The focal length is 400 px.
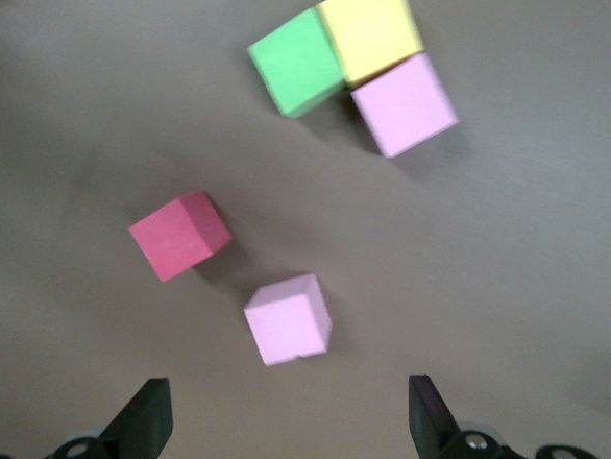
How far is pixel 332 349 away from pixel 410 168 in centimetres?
20.8

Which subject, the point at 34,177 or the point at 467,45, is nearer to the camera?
the point at 467,45

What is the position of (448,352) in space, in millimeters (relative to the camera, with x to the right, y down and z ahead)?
(150, 128, 415)

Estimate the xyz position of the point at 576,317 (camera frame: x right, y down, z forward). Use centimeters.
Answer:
(26.9, 8.8, 38.9)

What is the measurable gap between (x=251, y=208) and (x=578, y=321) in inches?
13.62

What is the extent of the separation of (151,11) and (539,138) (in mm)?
379

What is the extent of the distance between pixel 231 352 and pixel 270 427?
0.103 metres

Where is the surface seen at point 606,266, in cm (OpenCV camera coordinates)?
(28.8, 3.5, 37.4)

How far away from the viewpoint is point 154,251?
0.369 metres

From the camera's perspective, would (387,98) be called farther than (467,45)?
No

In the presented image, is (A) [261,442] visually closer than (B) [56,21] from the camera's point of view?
No

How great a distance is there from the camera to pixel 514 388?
16.31 inches

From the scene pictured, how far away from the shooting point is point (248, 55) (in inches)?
15.01

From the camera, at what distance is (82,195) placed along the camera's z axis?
438 mm

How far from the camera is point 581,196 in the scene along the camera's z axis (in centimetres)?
36.4

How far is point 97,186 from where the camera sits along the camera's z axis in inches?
17.07

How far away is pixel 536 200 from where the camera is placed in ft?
1.216

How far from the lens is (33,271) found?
18.43 inches

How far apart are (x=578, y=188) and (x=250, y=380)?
389 millimetres

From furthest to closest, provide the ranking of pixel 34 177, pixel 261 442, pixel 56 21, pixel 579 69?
pixel 261 442
pixel 34 177
pixel 56 21
pixel 579 69

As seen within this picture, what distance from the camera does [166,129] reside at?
0.409 m

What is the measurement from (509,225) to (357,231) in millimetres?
145

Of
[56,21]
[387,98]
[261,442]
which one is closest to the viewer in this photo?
[387,98]
